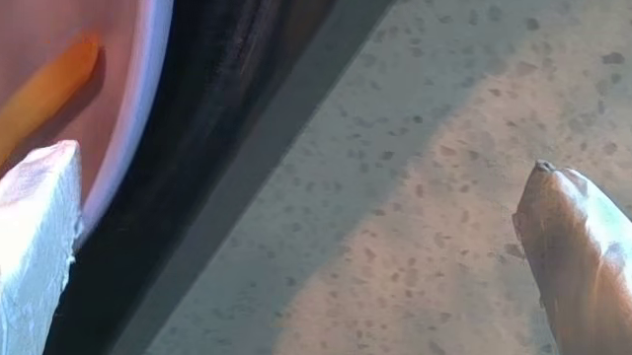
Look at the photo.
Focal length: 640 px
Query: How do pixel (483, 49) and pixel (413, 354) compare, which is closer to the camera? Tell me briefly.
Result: Pixel (483, 49) is nearer.
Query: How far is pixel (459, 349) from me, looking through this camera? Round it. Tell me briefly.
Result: That's 0.19 metres.
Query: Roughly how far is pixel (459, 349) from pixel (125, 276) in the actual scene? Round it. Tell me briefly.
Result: Around 0.10 metres, point to point.
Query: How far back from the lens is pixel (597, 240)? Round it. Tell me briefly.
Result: It's roughly 0.10 metres from the lens.
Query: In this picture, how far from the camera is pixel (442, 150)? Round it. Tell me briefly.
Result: 0.17 metres.
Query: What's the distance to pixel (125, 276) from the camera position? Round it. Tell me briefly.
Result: The camera is 0.17 metres from pixel (125, 276).
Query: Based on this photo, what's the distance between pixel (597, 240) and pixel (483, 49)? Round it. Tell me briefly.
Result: I'd say 0.07 metres.
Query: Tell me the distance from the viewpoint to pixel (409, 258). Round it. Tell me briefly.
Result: Pixel (409, 258) sits about 0.18 metres away.
